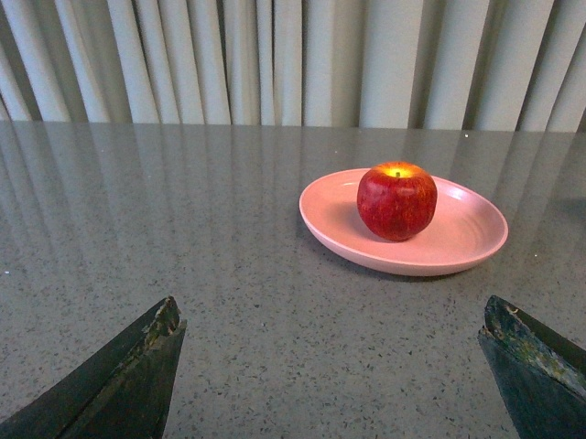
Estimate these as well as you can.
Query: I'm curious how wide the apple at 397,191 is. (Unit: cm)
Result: 6.8 cm.
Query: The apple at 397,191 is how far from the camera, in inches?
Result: 12.1 in.
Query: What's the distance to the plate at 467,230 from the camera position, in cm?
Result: 35.7 cm.
